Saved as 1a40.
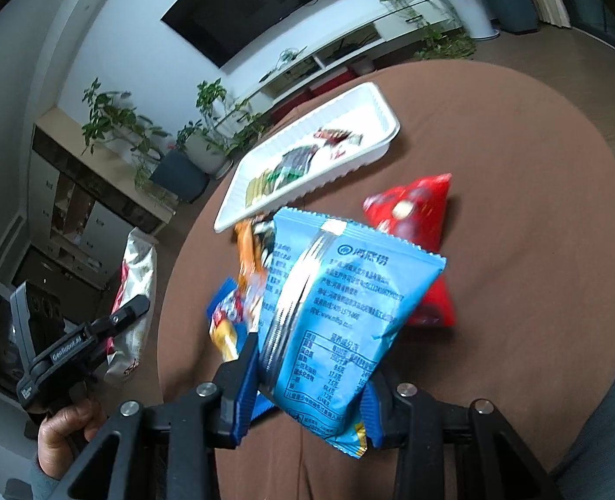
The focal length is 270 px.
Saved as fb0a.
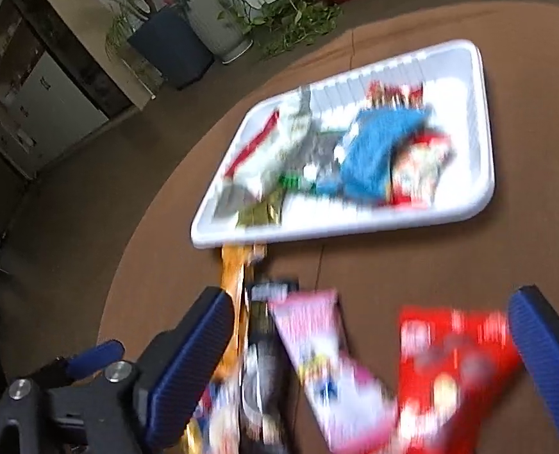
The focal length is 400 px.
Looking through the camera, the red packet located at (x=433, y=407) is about six inches away.
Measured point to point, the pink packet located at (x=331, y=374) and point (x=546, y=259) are six inches apart.
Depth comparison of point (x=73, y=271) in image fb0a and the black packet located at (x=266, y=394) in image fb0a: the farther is point (x=73, y=271) in image fb0a.
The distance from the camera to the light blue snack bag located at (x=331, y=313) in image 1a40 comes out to four inches.
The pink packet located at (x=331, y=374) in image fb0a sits nine inches from the camera.
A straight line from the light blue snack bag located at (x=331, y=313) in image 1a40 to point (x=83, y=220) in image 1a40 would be one hundred seventy-four inches long.
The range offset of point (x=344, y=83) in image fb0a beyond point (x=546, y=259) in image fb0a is eight inches.
